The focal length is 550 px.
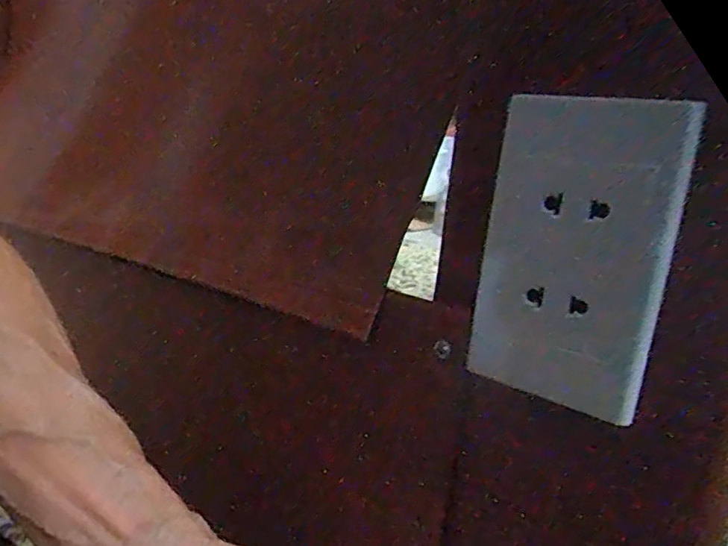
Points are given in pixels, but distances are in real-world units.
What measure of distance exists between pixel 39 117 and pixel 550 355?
2.042ft

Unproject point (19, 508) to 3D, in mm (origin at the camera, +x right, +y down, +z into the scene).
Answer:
(-161, 109, 254)

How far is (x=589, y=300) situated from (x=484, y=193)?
2.54 inches

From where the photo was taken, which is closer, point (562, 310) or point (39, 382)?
point (562, 310)

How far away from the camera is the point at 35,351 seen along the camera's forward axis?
0.282 meters

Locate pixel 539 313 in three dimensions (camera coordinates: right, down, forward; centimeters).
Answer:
(7.3, 1.7, 22.6)

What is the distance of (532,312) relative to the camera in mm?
229

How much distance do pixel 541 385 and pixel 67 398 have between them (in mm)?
229

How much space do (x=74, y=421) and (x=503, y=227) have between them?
0.228m

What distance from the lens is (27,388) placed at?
0.885ft

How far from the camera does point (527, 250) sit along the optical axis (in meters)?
0.230

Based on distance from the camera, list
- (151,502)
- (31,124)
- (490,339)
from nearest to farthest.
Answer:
(490,339)
(151,502)
(31,124)

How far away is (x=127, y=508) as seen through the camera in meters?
0.260

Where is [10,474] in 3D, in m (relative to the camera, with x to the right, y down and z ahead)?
(-0.166, 0.095, 0.257)

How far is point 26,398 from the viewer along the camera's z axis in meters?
0.268

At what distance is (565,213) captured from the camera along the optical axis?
0.707ft

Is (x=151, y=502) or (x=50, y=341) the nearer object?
(x=151, y=502)

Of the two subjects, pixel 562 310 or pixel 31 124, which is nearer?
pixel 562 310

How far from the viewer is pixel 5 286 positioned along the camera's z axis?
295 mm

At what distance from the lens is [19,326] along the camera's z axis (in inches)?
11.22

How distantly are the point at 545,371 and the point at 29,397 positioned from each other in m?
0.244

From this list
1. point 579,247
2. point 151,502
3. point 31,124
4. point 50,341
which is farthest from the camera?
point 31,124

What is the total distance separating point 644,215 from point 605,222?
0.014m
